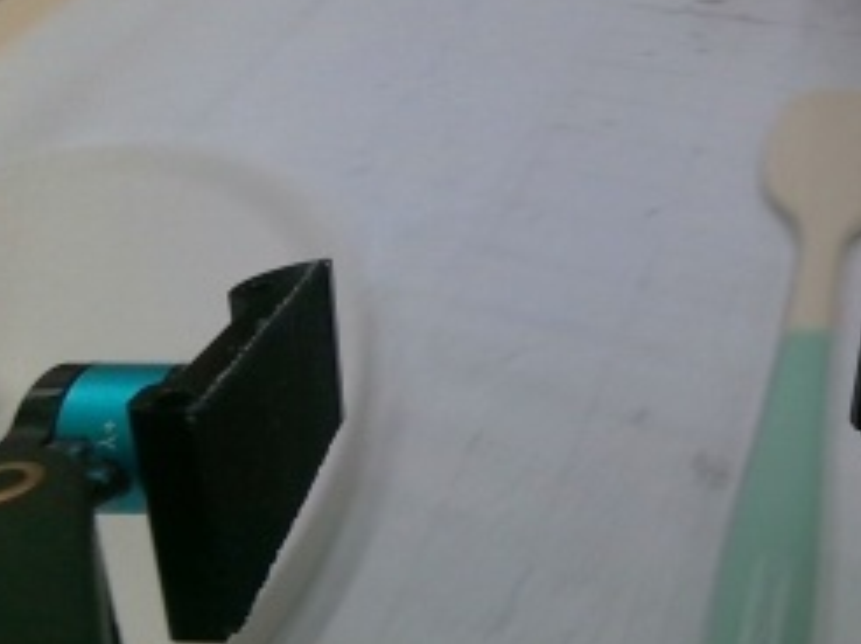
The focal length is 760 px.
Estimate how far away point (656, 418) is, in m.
0.181
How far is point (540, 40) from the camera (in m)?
0.294
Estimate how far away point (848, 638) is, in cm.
14.5
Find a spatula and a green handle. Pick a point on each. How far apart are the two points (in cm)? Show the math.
Spatula: pixel (838, 176), depth ≈ 22.9 cm
Green handle: pixel (757, 631), depth ≈ 14.7 cm
Gap in the image plane ≈ 11.1 cm
Depth gap = 22.9 - 14.7 = 8.2 cm
Total distance = √(gap in the image plane² + depth gap²) = √(11.1² + 8.2²) = 13.8 cm
